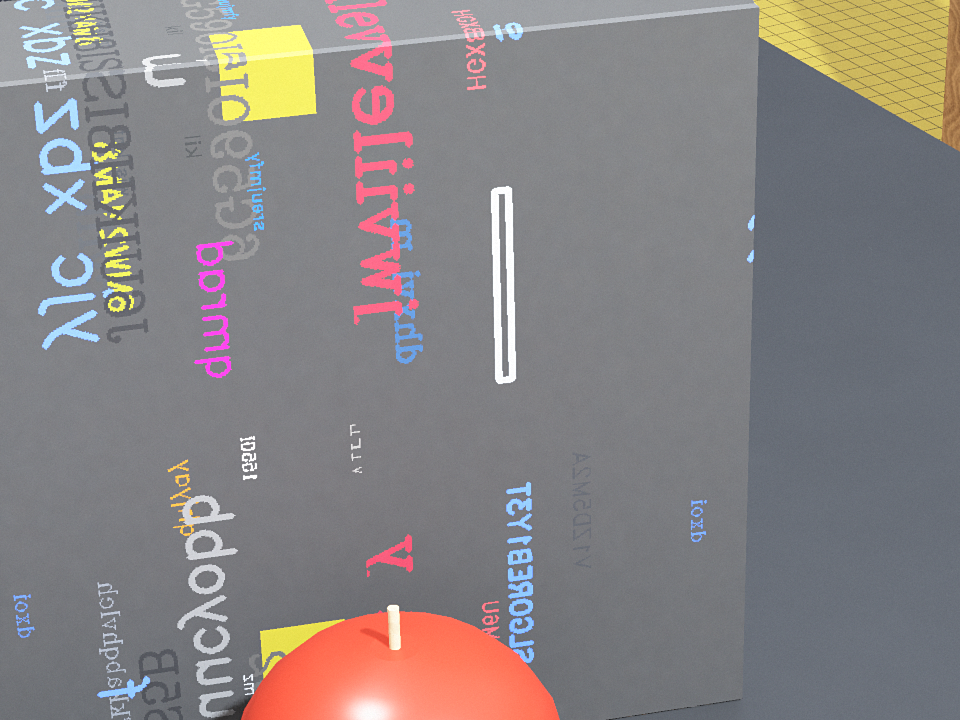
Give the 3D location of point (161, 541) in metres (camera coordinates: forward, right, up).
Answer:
(0.646, -0.075, -0.043)

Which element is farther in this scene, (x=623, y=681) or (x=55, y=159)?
(x=623, y=681)

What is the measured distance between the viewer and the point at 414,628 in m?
0.612

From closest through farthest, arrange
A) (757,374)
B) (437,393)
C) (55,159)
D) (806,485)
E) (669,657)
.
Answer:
(55,159), (437,393), (669,657), (806,485), (757,374)

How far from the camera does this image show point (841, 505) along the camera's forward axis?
792mm

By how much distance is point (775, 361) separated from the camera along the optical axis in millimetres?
871

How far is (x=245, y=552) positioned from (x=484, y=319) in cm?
8.0

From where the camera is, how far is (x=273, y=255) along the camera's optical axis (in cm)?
61.9

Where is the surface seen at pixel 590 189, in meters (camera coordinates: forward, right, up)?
(0.630, 0.025, 0.039)

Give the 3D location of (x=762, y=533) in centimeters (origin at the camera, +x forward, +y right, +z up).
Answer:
(77.9, 8.0, -4.9)

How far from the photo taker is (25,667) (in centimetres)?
65.3

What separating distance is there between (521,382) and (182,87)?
0.365ft

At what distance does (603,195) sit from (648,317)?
3.5 centimetres

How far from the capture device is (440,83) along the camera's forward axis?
2.000 feet

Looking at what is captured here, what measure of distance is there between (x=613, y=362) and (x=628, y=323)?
0.035ft

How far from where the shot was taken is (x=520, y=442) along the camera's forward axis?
2.153 feet

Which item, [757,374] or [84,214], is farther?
[757,374]

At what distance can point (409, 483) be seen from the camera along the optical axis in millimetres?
654

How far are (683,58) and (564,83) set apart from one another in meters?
0.028

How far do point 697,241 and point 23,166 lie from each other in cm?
15.7

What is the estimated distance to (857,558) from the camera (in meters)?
0.766

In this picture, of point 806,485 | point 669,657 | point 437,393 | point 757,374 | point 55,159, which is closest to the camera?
point 55,159
